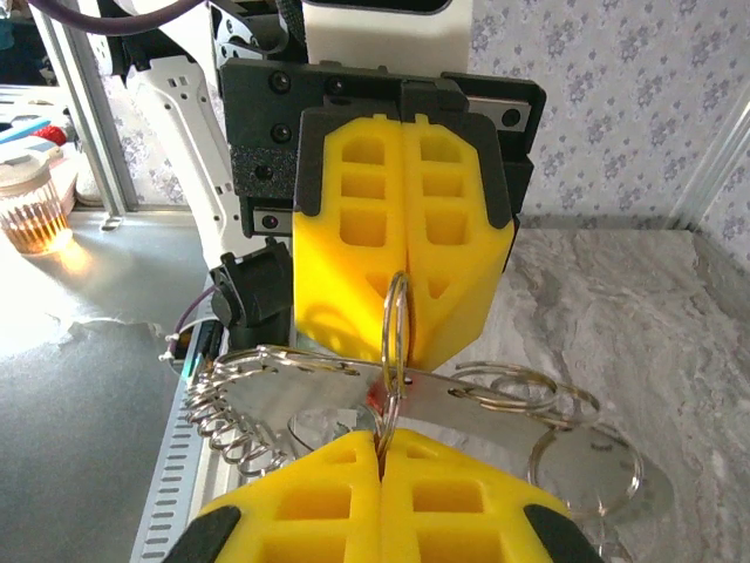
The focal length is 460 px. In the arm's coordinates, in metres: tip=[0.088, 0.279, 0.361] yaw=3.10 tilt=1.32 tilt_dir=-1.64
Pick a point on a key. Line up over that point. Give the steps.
Key: at (377, 400)
Spot straight below the gripper: (381, 455)
Error right in the picture ≈ -0.001 m
Error up in the picture ≈ 0.012 m
Picture right, in the arm's axes = (cos(yaw), sin(yaw)) = (cos(3.10), sin(3.10)) = (-0.999, 0.042)
Picture up, in the arm's axes = (-sin(yaw), cos(yaw)) = (-0.042, -0.999)
Move = error right · picture right + error up · picture up = -0.001 · (-0.999, 0.042) + 0.012 · (-0.042, -0.999) = (0.000, -0.012) m
Goal = tip + move = (0.088, 0.279) + (0.000, -0.012) = (0.088, 0.267) m
Distance to move = √(0.000² + (-0.012)²) = 0.012 m
Lined up already (within 0.02 m)? 0.012 < 0.02, so yes
